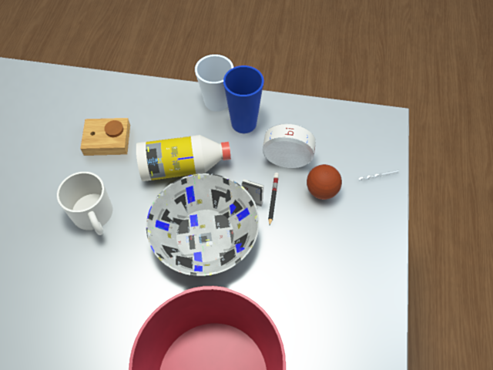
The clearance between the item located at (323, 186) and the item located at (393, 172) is 4 cm.
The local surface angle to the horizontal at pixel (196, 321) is 76 deg.
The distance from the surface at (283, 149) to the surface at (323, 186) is 9 cm.
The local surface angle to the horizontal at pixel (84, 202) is 1 deg.
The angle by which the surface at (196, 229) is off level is 0 deg.
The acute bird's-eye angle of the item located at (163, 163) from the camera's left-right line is 9 deg.
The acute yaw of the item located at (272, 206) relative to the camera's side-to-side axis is 82 deg.
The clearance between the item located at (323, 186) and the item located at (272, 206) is 5 cm.
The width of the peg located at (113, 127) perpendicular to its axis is 3 cm.
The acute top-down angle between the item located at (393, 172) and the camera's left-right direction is 13 deg.
